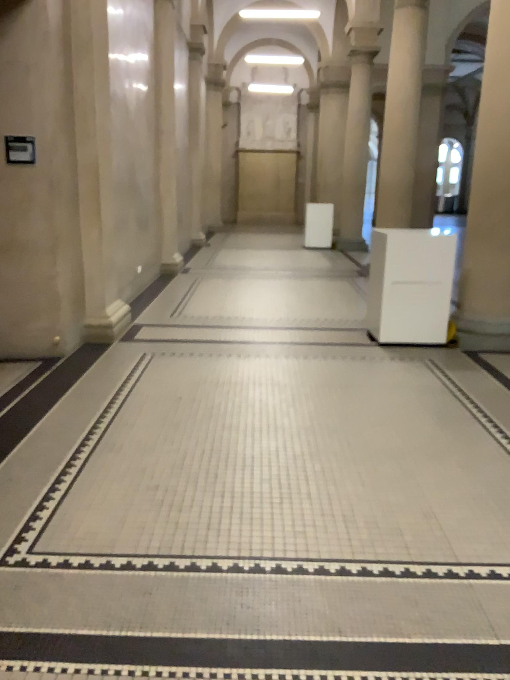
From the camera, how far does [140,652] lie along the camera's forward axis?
5.89 feet

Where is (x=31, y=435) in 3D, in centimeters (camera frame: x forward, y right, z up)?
(331, -125, -53)

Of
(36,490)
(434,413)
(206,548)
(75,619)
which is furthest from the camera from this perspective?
(434,413)

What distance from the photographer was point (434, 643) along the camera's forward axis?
1854 mm

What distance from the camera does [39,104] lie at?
4.34 m

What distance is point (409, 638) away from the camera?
6.14 ft

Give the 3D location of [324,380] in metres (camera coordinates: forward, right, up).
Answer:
(4.29, 0.51, -0.30)

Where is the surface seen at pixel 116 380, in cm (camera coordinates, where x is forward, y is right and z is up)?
(419, -98, -29)

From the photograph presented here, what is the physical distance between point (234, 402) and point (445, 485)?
4.83ft

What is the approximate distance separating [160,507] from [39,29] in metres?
3.55

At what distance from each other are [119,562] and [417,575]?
1106 millimetres

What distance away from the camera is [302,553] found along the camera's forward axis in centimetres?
228

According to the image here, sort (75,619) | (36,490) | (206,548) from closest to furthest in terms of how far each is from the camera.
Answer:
(75,619)
(206,548)
(36,490)

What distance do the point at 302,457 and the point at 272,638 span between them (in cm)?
129

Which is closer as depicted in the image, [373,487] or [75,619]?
[75,619]

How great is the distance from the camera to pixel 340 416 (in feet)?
12.0

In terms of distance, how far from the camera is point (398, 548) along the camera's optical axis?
2.33 meters

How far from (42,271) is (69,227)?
1.34 ft

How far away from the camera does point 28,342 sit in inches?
187

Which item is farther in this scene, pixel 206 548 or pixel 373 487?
pixel 373 487

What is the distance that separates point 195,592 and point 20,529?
83 cm

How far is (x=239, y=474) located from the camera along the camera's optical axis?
2901 millimetres

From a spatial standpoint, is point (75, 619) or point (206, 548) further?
point (206, 548)
